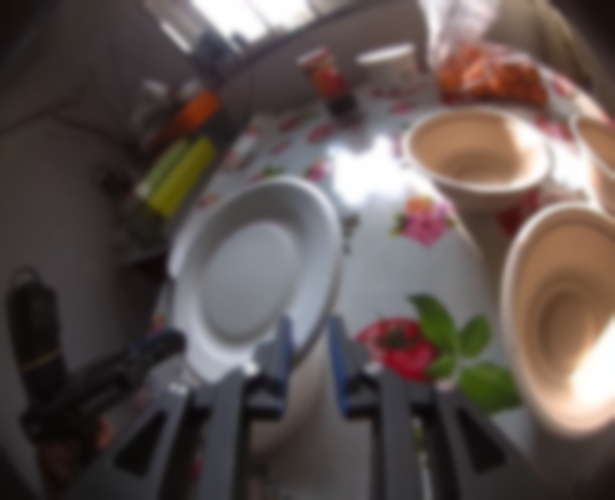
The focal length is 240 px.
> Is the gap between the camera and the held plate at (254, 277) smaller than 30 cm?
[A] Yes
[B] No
A
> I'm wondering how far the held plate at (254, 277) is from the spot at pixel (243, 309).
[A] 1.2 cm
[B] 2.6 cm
B
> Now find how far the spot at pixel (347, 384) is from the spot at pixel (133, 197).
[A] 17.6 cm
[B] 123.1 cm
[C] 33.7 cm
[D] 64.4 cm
D
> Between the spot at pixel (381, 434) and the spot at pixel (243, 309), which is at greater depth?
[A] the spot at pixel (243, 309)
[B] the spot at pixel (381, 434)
A
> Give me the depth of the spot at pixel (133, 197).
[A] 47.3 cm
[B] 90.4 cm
A
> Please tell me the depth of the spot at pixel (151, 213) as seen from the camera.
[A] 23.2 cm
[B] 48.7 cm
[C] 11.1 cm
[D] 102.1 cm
B
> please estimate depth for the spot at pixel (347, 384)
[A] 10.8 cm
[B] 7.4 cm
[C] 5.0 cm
B
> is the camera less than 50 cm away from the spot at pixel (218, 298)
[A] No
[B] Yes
B
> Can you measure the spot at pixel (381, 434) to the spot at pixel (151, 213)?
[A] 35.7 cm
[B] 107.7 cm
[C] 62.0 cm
C
